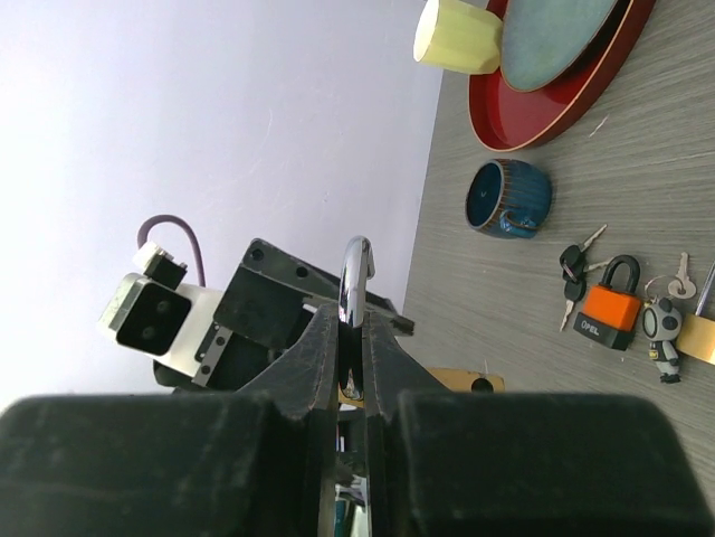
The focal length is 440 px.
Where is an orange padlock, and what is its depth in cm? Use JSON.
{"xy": [607, 318], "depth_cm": 34.0}
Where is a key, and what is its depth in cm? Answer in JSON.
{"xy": [574, 290], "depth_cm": 39.9}
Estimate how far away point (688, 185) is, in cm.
31.2
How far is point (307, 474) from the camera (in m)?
0.062
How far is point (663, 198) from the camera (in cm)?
33.0
